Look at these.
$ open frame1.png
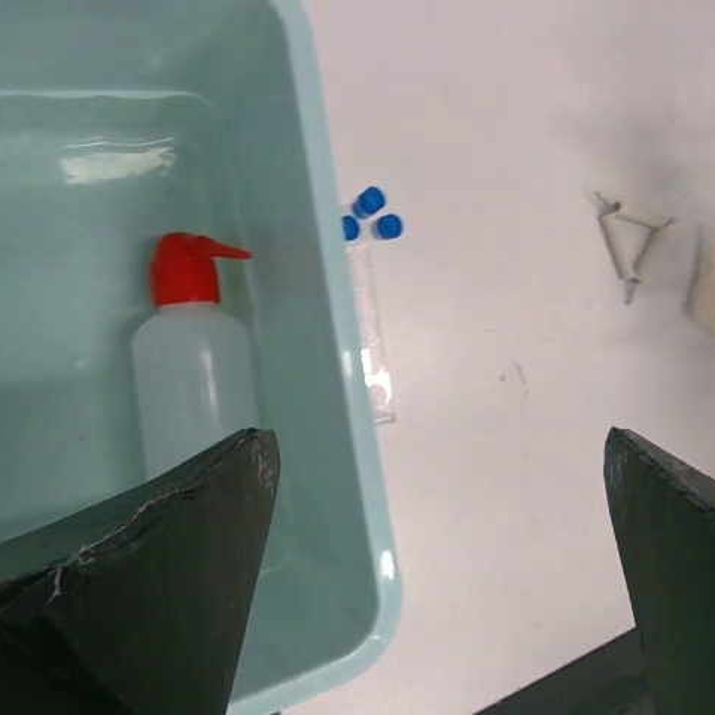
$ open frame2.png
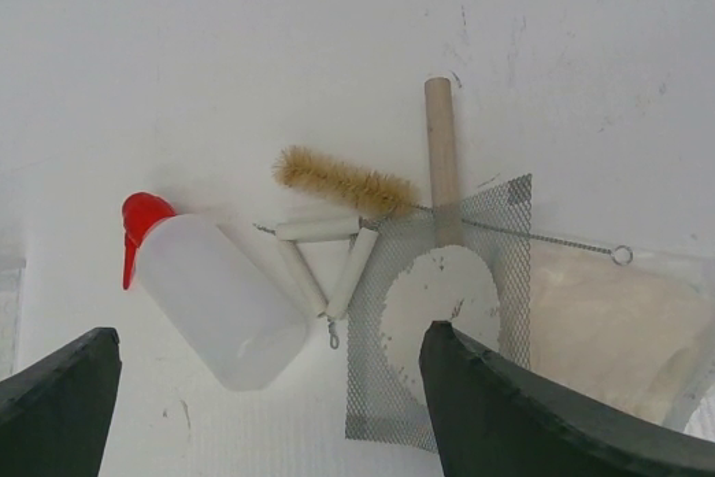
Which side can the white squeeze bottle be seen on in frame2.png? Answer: left
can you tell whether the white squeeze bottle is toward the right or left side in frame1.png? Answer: left
